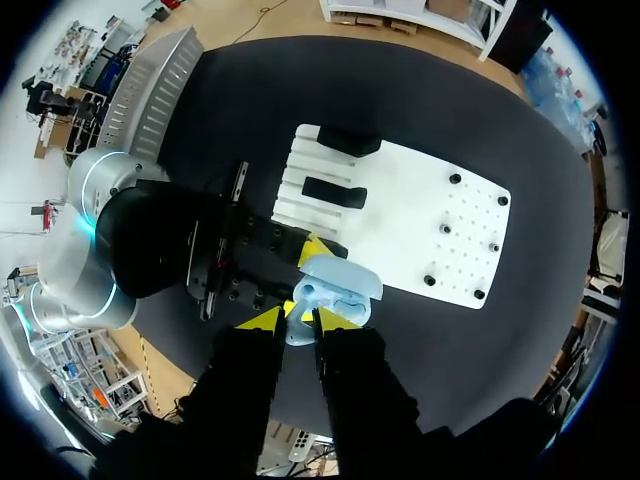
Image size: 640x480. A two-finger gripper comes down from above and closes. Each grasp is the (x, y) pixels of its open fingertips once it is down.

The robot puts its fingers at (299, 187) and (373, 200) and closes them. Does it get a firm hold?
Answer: Yes

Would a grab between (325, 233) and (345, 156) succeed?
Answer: No

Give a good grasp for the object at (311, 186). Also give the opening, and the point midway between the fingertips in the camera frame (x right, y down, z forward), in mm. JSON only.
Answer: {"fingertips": [[297, 185], [375, 205]], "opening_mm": 88, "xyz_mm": [31, -42, 223]}

